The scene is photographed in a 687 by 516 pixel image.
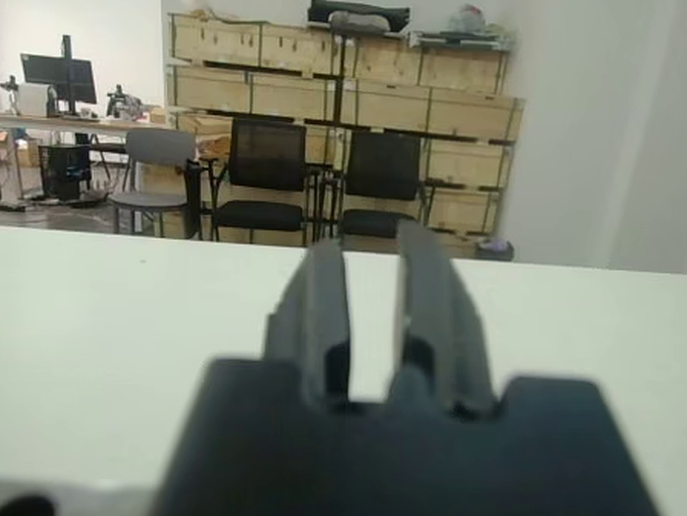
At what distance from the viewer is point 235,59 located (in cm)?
263.9

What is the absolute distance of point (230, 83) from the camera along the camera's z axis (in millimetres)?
2654

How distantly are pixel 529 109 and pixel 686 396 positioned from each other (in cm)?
259.1

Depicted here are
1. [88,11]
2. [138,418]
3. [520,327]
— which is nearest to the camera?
[138,418]

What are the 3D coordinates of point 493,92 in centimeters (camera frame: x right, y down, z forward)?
(89.0, -97.9, 270.0)

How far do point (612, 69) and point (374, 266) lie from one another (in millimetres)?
2494

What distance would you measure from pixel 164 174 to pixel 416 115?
1435 millimetres

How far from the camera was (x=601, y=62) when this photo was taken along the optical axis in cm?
241.1

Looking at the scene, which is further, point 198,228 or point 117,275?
point 198,228

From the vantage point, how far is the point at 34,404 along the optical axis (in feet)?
0.947

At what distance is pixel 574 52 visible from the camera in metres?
2.453

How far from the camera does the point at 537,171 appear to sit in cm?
265.5

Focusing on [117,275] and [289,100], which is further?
[289,100]

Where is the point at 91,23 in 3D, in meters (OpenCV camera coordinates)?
(-1.800, -1.671, 3.450)

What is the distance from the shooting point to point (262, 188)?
2.537 m

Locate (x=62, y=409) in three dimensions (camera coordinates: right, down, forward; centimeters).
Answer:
(-17.4, 9.4, 28.6)

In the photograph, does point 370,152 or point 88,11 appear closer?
point 370,152

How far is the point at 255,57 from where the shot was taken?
2634 mm

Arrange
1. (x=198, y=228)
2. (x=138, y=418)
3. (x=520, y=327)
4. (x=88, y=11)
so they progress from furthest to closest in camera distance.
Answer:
1. (x=88, y=11)
2. (x=198, y=228)
3. (x=520, y=327)
4. (x=138, y=418)

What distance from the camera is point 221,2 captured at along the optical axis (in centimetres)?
289.0

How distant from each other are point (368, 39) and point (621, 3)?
133.0 centimetres

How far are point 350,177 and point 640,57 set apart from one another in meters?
1.644

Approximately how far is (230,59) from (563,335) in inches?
103.95
